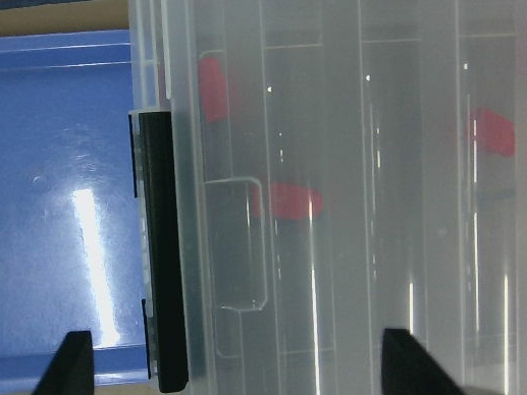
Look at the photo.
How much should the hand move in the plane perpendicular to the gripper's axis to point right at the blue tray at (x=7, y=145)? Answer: Adjust 203 mm left and 45 mm up.
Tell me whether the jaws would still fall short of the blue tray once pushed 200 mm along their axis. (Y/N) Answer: Y
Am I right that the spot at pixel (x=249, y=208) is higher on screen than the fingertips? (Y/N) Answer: Y.
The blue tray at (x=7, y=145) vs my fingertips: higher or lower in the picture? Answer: The blue tray at (x=7, y=145) is higher in the picture.
